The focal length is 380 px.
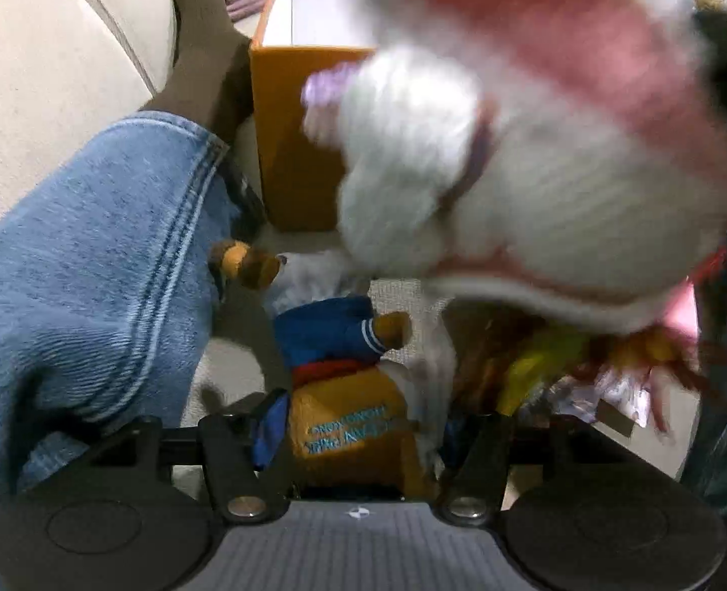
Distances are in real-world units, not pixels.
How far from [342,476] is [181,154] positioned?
0.535 feet

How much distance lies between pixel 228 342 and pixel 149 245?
8.7cm

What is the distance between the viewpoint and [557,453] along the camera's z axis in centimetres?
7.2

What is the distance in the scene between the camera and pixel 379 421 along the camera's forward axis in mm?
122

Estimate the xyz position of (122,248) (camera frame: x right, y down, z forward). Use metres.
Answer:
(-0.092, -0.019, 0.121)

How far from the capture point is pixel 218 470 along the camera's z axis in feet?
0.225

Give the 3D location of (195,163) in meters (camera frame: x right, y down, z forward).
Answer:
(-0.083, -0.066, 0.166)

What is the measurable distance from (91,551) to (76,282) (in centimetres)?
9.8

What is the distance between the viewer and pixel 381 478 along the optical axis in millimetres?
119

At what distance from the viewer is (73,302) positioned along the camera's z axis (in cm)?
9.6

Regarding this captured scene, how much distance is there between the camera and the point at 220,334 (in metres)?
0.205

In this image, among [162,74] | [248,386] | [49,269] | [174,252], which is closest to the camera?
[49,269]

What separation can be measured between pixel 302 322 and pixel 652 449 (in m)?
0.270

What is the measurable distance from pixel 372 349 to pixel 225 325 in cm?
11.1

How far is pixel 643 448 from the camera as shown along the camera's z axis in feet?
0.658

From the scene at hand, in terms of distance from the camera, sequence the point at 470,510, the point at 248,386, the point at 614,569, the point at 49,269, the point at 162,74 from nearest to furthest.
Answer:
1. the point at 614,569
2. the point at 470,510
3. the point at 49,269
4. the point at 248,386
5. the point at 162,74

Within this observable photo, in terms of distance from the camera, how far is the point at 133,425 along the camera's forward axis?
8.3 centimetres

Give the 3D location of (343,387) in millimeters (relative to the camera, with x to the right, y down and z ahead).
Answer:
(-7, 32, 129)

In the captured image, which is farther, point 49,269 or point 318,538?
point 49,269

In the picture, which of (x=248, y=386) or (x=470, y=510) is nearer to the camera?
(x=470, y=510)

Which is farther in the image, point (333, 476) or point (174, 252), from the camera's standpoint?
point (174, 252)

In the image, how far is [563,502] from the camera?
5.3cm

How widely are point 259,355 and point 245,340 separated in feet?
0.041
